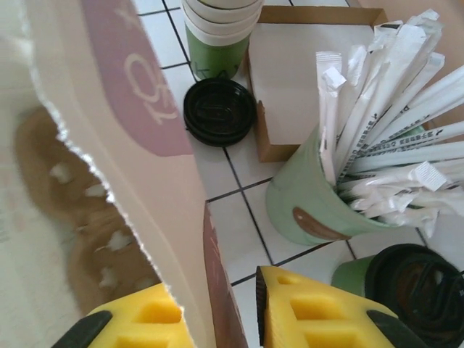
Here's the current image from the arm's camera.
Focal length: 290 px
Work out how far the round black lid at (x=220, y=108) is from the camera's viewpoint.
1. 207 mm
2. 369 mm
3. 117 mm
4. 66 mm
2

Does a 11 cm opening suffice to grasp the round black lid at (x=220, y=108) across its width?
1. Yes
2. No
1

